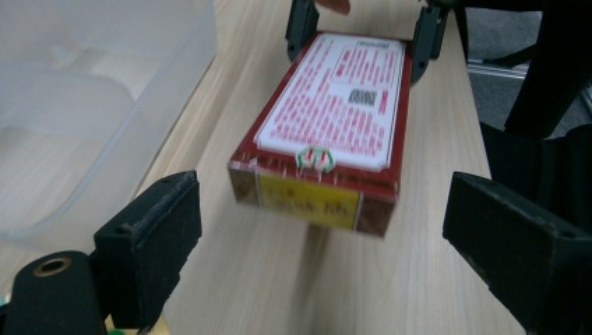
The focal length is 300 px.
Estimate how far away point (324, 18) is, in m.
0.320
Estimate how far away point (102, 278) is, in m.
0.061
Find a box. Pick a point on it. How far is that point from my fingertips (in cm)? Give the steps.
Where the fingertips would meet: at (323, 184), depth ≈ 11.2 cm
Box: at (314, 162), depth ≈ 10.5 cm
Forward = object depth − fingertip depth = 10.5 − 11.2 = -0.7 cm
Right of the fingertips ≈ -0.4 cm
Down from the fingertips ≈ -0.8 cm
Total distance = √(forward² + right² + down²) = √((-0.7)² + (-0.4)² + (-0.8)²) = 1.1 cm
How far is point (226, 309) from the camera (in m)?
0.156
